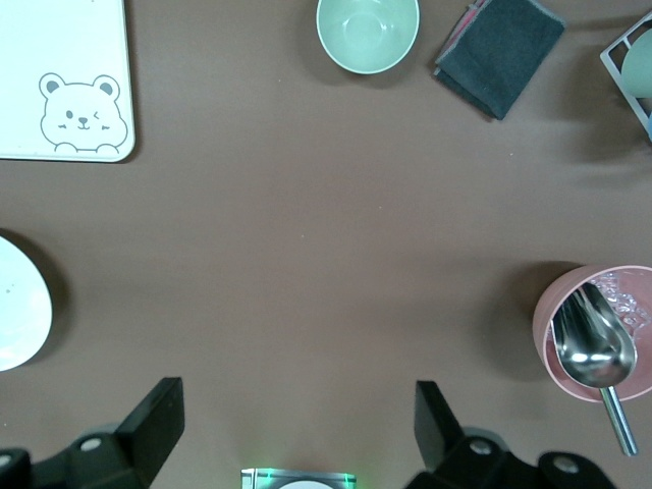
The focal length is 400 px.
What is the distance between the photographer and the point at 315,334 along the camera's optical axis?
1.985 ft

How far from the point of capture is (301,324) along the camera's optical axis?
0.601 metres

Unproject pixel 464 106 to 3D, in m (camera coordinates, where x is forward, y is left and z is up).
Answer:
(0.529, -0.183, 0.188)

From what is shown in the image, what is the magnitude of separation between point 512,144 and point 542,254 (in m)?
0.168

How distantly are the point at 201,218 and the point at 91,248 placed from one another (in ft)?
0.560

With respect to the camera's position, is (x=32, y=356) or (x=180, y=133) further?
(x=32, y=356)

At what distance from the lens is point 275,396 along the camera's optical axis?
63.0 cm

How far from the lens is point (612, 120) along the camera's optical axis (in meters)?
0.534

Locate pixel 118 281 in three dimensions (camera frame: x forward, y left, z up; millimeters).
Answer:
(584, 313, -53)

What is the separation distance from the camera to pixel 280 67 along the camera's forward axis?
516 millimetres

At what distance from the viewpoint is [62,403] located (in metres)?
0.632

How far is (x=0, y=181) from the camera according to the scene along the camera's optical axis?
54.9 centimetres

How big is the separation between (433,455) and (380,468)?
0.626 metres

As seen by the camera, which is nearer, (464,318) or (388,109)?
(388,109)

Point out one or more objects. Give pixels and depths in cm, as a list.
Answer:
- metal scoop [591, 351]: 53.6 cm

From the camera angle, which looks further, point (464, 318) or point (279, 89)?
point (464, 318)

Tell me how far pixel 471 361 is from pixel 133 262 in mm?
535

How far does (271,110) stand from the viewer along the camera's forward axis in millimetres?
529
